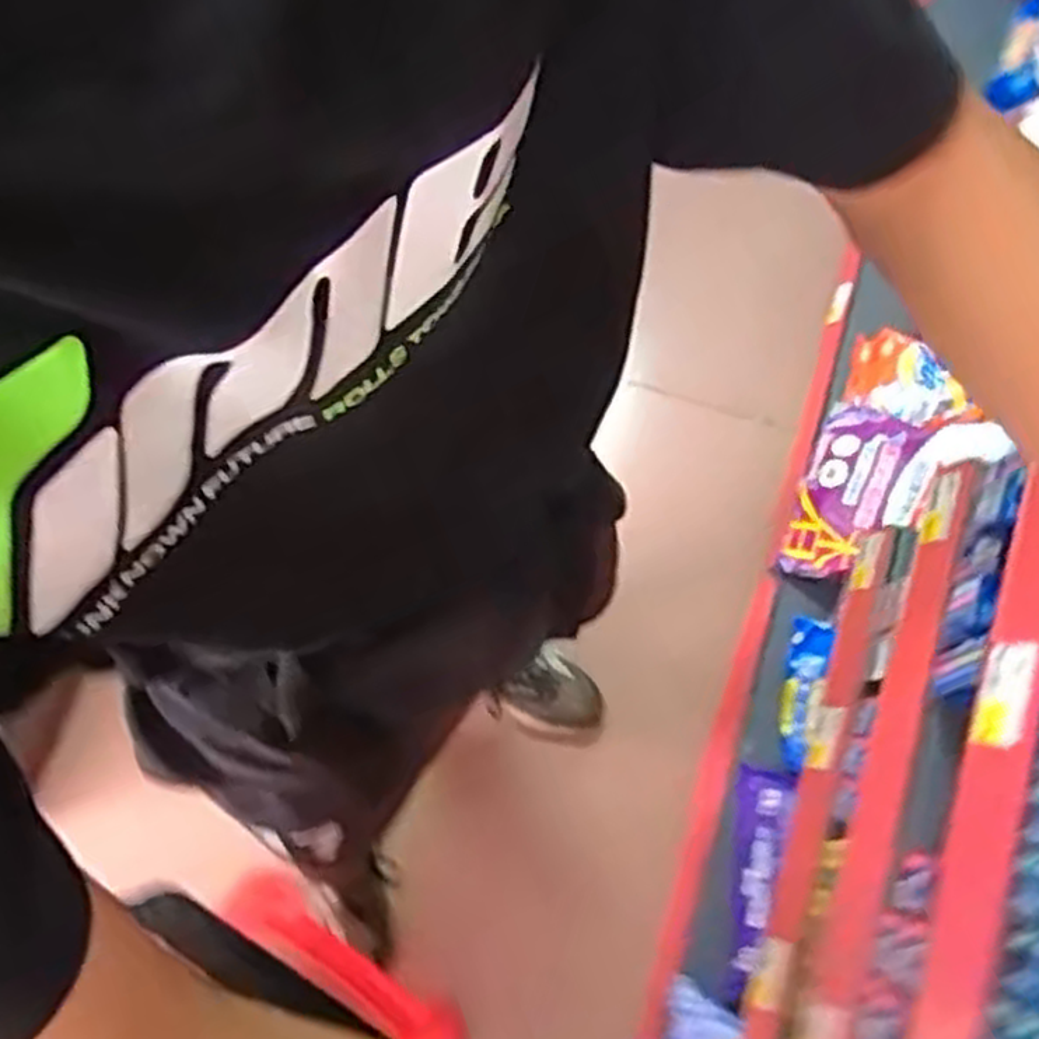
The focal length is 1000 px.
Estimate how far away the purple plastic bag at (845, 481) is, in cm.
126.9
